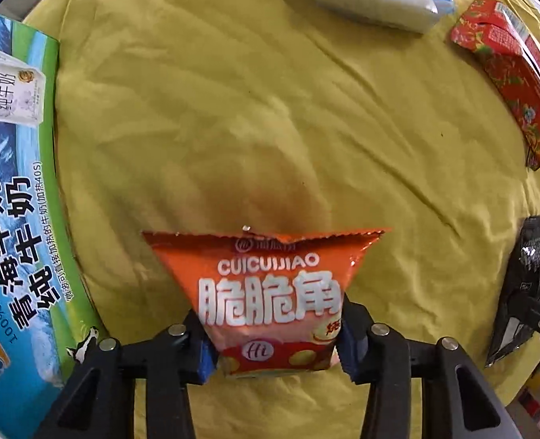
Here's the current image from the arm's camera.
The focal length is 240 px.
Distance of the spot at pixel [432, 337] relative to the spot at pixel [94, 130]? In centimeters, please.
25.5 cm.

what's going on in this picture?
a black gripper is positioned around a small snack packet with chinese writing on a wrinkled cloth, with a few other packages around the edges.

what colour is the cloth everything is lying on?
mustard yellow

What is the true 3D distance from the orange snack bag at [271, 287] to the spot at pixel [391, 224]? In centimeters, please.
8.2 cm.

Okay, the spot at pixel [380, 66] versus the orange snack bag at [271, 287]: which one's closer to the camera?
The orange snack bag at [271, 287].

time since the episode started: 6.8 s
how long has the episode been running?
it's been running for 6.8 seconds.

